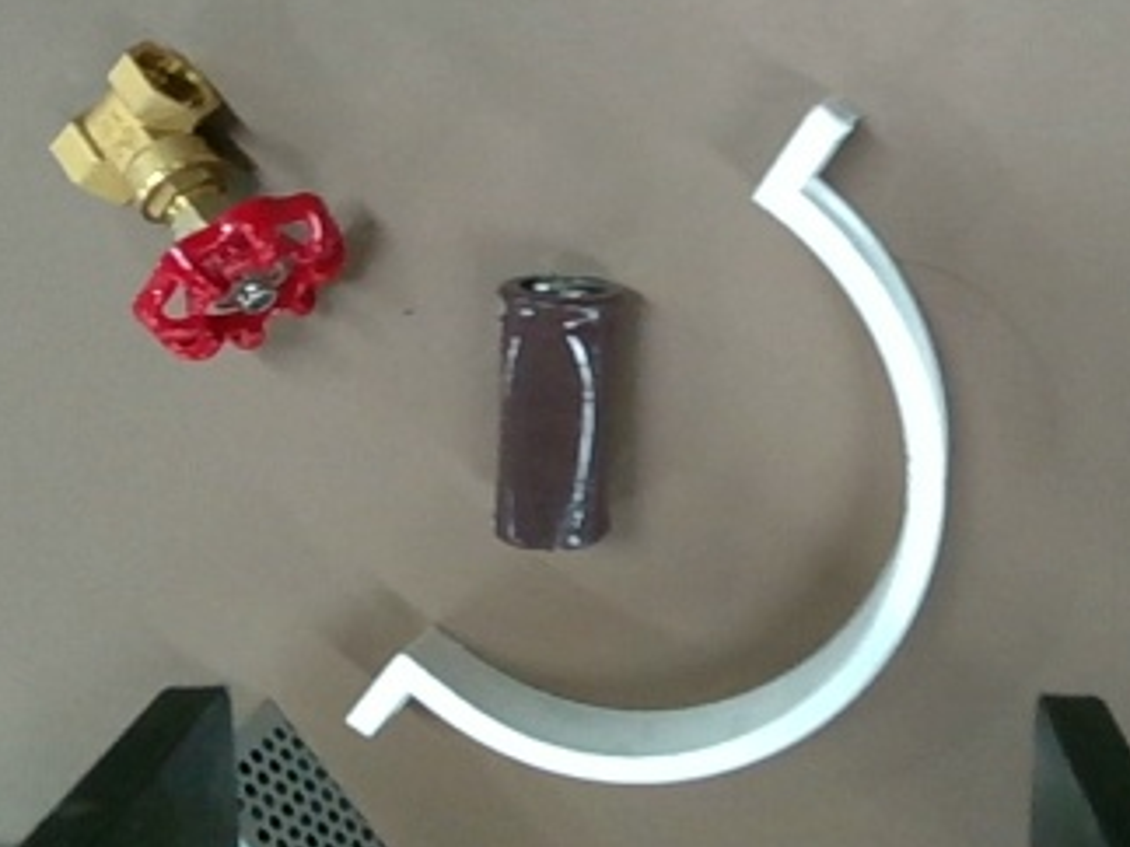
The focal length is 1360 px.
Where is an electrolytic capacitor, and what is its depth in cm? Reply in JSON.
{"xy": [561, 407], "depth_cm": 31.7}
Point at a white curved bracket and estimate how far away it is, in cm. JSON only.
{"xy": [862, 649], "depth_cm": 31.4}
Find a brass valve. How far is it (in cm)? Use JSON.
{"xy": [194, 211], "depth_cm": 32.5}
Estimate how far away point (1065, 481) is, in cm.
32.1
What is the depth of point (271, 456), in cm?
36.2
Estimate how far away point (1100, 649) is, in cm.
32.6
